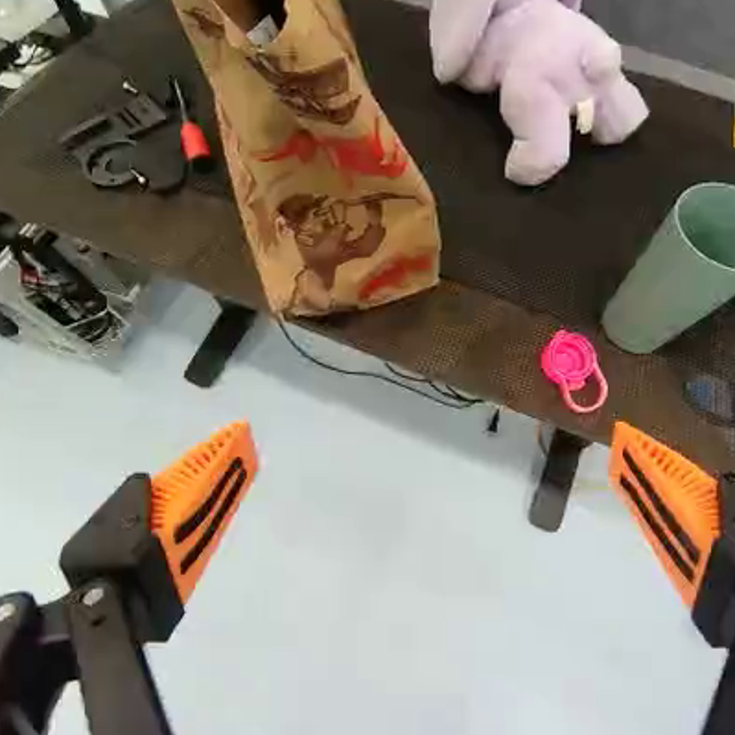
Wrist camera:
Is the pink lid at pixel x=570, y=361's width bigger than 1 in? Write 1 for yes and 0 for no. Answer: 1
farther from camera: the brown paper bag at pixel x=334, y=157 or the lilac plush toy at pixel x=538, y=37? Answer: It's the lilac plush toy.
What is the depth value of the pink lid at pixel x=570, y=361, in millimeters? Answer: The pink lid at pixel x=570, y=361 sits about 456 mm away.
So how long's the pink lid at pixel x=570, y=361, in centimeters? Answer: 8.9 cm.
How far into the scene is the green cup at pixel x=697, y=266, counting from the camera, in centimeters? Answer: Depth: 34.6 cm.
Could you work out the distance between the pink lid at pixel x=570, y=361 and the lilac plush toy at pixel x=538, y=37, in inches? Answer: Straight line: 15.3 in.
